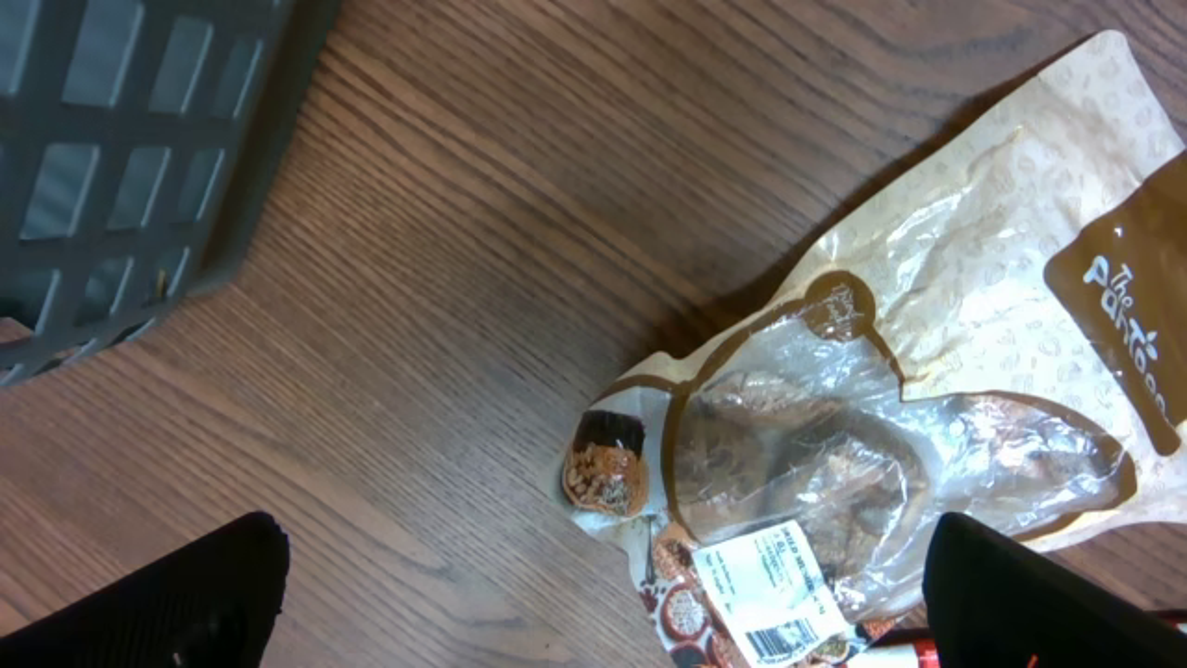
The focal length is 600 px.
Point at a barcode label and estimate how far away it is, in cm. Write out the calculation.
Pixel: (768, 592)
Edge pixels: (723, 618), (818, 571)
Span in pixels = √((818 - 723)² + (618 - 571)²) = 106 px
Actual span ≈ 3.7 cm
Distance from the camera = focal length × actual span / span in pixels = 600 × 3.7 / 106 = 20.9 cm
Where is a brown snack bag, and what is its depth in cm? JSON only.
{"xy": [950, 377], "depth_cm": 18.4}
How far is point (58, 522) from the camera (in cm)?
30.6
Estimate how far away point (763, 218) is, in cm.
20.9
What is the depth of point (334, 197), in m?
0.239
